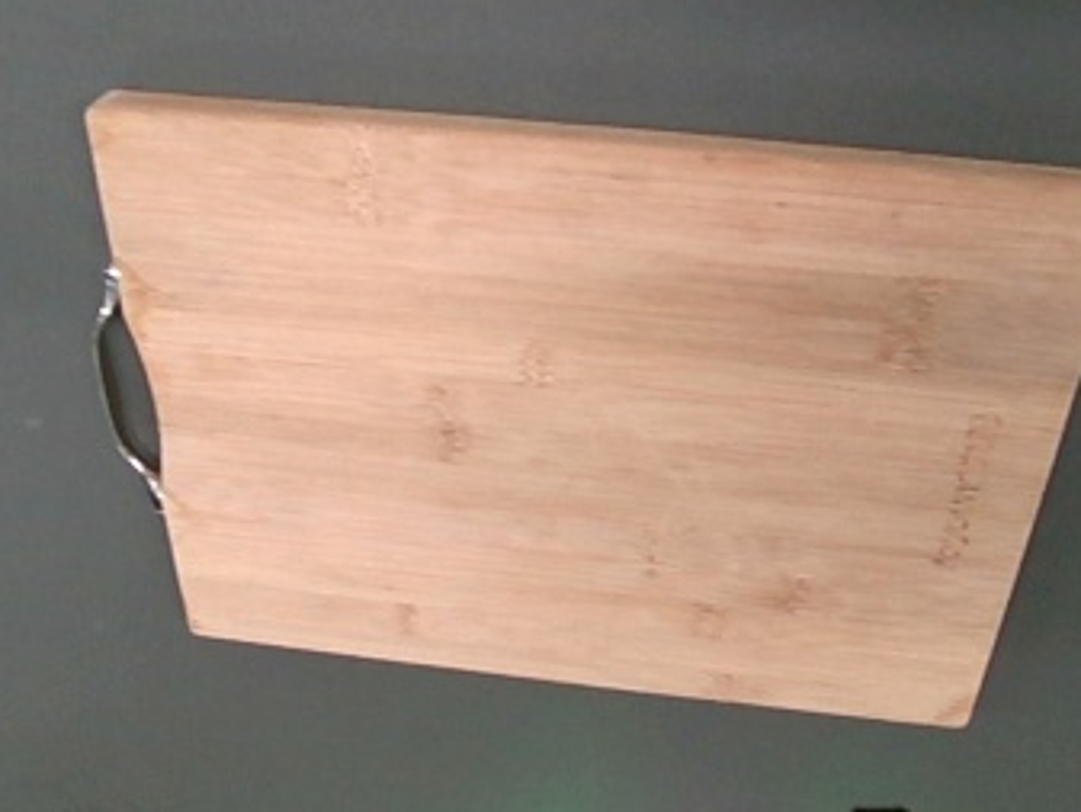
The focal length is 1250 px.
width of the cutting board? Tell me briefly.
That'd be about 12.8 in.
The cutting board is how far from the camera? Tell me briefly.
That's 17.2 in.
